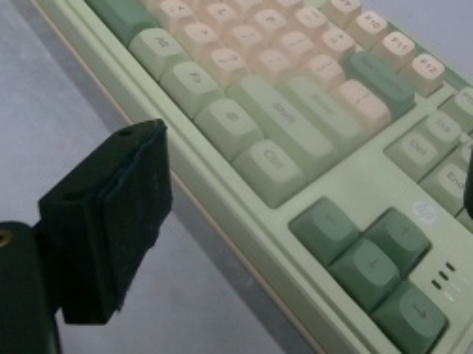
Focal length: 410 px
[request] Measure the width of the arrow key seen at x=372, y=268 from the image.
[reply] 0.016 m
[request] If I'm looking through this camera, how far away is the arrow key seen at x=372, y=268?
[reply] 0.128 m
